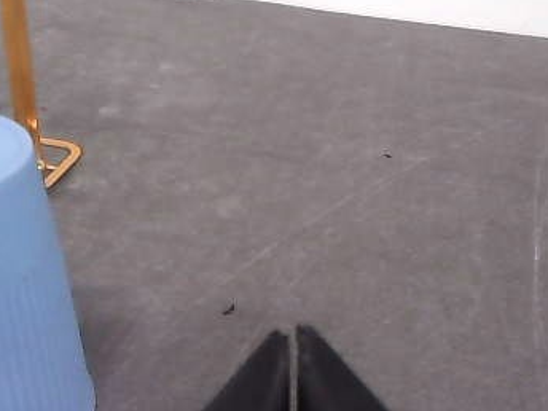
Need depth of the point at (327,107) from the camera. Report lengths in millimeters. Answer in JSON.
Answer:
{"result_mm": 511}
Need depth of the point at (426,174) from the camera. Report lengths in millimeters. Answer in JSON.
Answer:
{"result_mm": 440}
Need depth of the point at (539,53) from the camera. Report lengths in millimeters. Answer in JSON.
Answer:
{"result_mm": 648}
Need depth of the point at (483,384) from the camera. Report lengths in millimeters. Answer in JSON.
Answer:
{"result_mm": 296}
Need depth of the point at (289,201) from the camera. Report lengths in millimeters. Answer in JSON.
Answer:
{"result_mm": 402}
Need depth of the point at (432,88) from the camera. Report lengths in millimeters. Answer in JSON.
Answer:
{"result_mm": 556}
